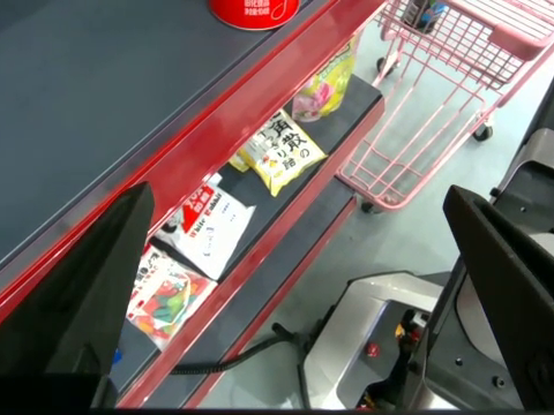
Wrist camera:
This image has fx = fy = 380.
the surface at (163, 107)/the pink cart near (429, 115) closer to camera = the surface at (163, 107)
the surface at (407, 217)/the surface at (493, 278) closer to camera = the surface at (493, 278)
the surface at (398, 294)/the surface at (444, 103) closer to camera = the surface at (398, 294)
